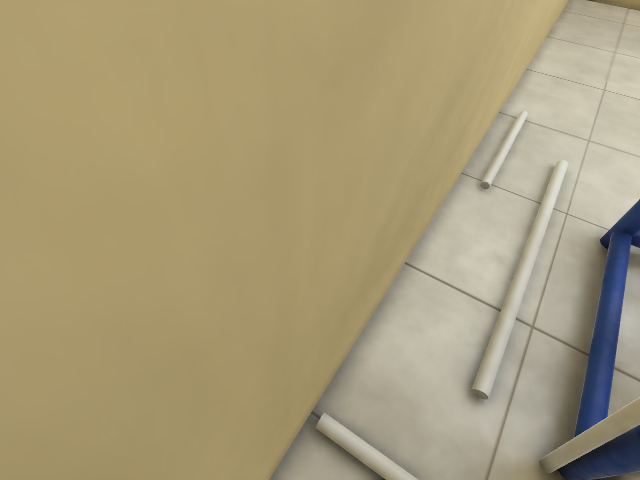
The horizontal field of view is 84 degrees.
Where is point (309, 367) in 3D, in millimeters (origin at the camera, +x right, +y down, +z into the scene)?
(-12, 148, 415)

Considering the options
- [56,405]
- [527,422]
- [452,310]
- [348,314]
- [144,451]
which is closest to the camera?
[56,405]

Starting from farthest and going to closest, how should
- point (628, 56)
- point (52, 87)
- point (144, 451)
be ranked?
point (628, 56) > point (144, 451) > point (52, 87)

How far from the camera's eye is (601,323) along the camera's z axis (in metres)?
0.637

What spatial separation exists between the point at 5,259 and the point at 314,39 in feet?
0.410

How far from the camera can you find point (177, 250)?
12.9 centimetres

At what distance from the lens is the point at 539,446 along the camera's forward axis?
22.01 inches

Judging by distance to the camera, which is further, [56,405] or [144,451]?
[144,451]

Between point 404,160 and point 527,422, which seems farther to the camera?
point 527,422

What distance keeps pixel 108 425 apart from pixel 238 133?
124 mm

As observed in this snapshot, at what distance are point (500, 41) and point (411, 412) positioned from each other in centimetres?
60.0

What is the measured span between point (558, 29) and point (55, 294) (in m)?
2.102

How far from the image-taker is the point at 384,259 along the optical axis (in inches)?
20.73

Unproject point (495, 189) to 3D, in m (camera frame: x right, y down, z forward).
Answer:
(0.457, -0.131, 0.927)

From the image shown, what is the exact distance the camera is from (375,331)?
675 mm

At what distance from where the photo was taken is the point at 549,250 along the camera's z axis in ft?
2.637

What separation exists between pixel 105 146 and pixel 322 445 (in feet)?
1.911

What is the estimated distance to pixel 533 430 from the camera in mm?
573

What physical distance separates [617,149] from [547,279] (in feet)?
1.956

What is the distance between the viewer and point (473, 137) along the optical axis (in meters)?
0.831

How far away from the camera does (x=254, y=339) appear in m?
0.230

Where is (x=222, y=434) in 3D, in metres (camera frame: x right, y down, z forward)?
(-0.071, 0.142, 0.260)
